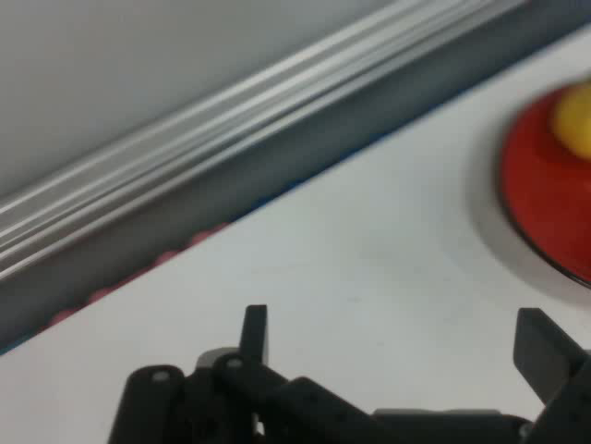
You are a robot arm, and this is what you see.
<question>Checking: how far is the point at (375, 394) from my camera right now, in cm? Round it. Write numbers in words.</question>
<answer>forty-six centimetres</answer>
<question>Checking: how far is the point at (359, 278) from my camera right now, in cm? Round it. Write numbers in words.</question>
<answer>fifty centimetres</answer>
<question>Checking: how far is the point at (329, 40) from my camera right now, in cm? Round it. Write numbers in words.</question>
<answer>sixty centimetres</answer>
<question>Checking: how far is the point at (138, 217) from my camera right now, in cm? Round it. Write numbers in words.</question>
<answer>fifty-eight centimetres</answer>
<question>Checking: how far is the point at (549, 165) from my camera right now, in cm? Round it. Write numbers in words.</question>
<answer>fifty-three centimetres</answer>
<question>Checking: how far is the point at (557, 273) from my camera right now, in cm? Round it. Write numbers in words.</question>
<answer>forty-nine centimetres</answer>
<question>Could you estimate how far the point at (294, 289) is from the camera, in cm? Round it. Write numbers in words.</question>
<answer>fifty centimetres</answer>
<question>What distance separates the point at (557, 273) from the point at (294, 289), in cm? Round it. Write numbers in words.</question>
<answer>twenty-three centimetres</answer>
